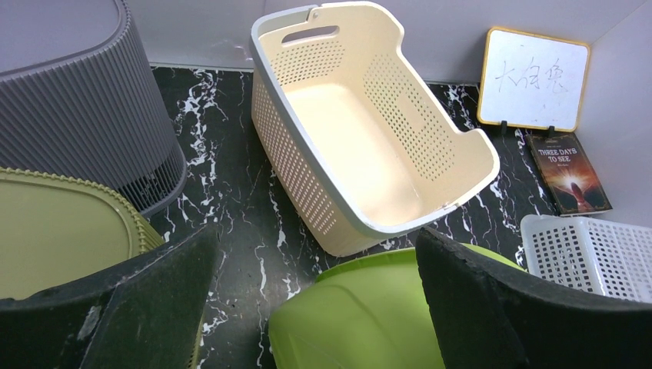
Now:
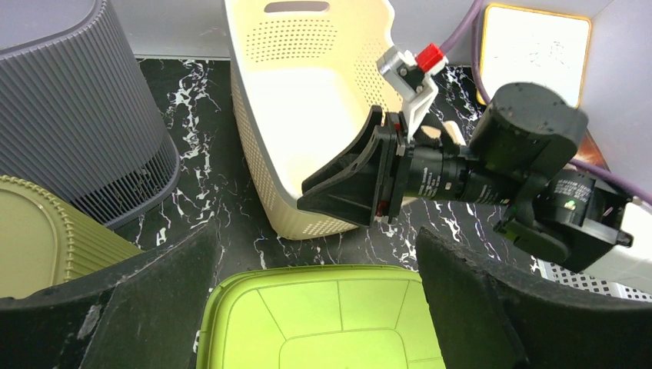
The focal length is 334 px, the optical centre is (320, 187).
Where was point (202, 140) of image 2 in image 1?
[209, 147]
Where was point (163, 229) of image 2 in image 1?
[167, 233]
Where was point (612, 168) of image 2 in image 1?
[607, 191]
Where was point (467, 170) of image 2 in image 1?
moved
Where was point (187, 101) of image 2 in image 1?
[196, 109]
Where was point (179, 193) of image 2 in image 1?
[184, 198]
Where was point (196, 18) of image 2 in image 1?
[208, 30]
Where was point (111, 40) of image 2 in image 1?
[132, 56]
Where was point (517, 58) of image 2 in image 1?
[517, 79]
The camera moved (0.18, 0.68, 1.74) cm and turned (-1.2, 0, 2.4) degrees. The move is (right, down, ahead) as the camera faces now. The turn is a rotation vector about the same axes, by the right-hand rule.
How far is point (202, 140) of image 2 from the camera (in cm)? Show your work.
In image 1: (209, 147)
Lens distortion: small
Without the rotation = (209, 147) rotated by (1.2, 0, -2.4) degrees = (207, 145)
Shift in x = 207 - 202 = 5 px, too small to triangulate
Depth by eye ~ 57.1 cm
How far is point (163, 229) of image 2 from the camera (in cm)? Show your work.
In image 1: (167, 233)
Lens distortion: small
Without the rotation = (167, 233) rotated by (1.2, 0, -2.4) degrees = (169, 232)
Shift in x = 169 - 163 = 6 px, too small to triangulate
Depth by eye ~ 49.6 cm
